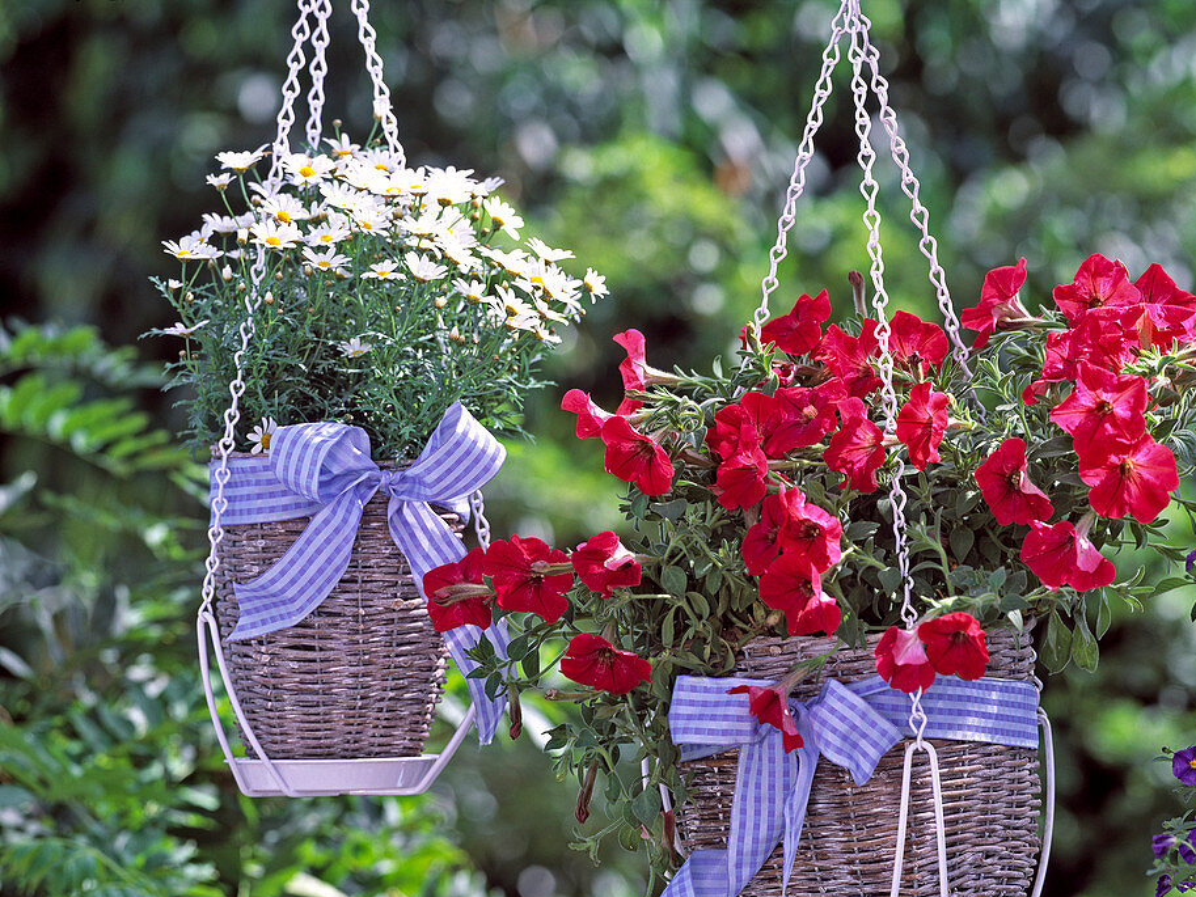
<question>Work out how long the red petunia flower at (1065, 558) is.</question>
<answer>It's about 0.2 ft long.</answer>
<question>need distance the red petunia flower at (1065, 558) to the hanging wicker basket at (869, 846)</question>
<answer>About 0.7 ft, straight-line.</answer>
